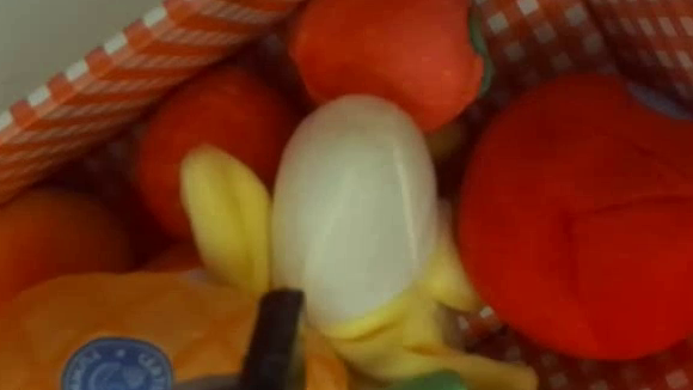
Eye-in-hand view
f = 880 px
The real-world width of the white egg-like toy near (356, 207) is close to 43mm.
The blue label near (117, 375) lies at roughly 186mm from the camera.
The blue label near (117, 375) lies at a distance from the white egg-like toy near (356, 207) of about 71mm.
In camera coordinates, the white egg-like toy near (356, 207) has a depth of 221mm.
